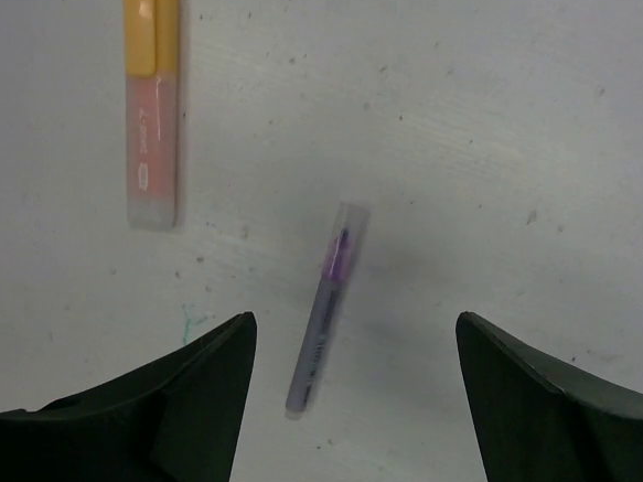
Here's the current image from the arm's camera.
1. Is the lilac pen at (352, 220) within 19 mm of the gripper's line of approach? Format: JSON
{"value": false}
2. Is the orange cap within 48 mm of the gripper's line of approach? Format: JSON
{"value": false}
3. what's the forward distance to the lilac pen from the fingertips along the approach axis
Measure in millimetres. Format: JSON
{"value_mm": 72}
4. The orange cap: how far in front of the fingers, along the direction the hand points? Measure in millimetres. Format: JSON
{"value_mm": 129}
